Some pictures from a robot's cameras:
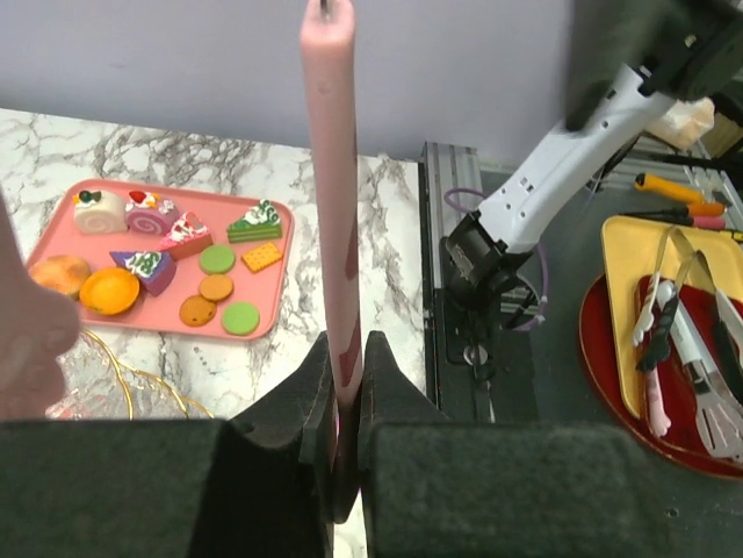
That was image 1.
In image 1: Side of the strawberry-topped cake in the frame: left.
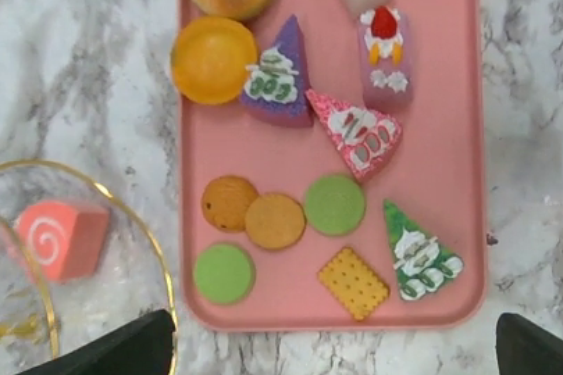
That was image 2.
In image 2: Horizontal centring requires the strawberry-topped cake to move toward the left.
